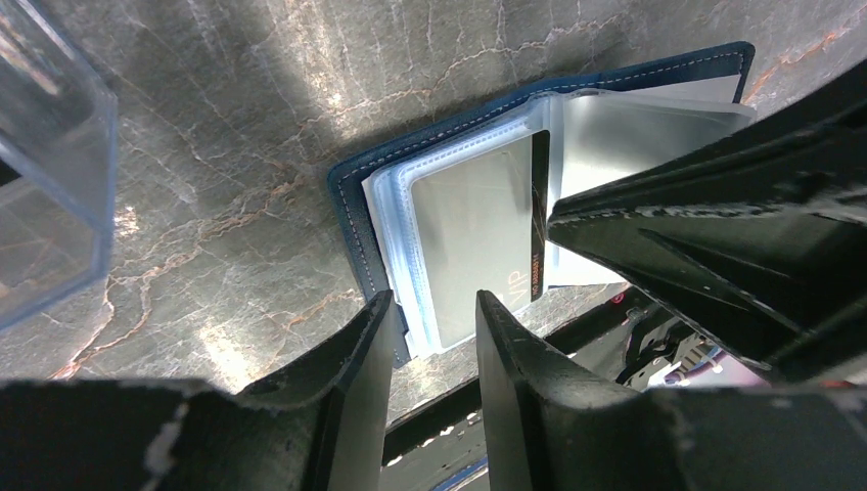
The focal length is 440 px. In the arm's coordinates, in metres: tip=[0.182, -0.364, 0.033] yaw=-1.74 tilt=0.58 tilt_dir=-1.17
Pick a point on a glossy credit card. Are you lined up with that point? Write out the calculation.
Glossy credit card: at (471, 240)
Where the gripper would land: (413, 276)
Offset right in the image ≈ 0.024 m
Offset up in the image ≈ 0.008 m
Image right, in the arm's axes = (cos(yaw), sin(yaw)) = (cos(-1.74), sin(-1.74)) = (-0.168, -0.986)
Image up, in the arm's axes = (-sin(yaw), cos(yaw)) = (0.986, -0.168)
Move = offset right × image right + offset up × image up = 0.024 × (-0.168, -0.986) + 0.008 × (0.986, -0.168) = (0.004, -0.025) m
New position = tip + move = (0.182, -0.364) + (0.004, -0.025) = (0.186, -0.389) m
Distance to move = √(0.004² + (-0.025)²) = 0.025 m
Lined up (within 0.02 m)? 0.025 ≥ 0.02, so no
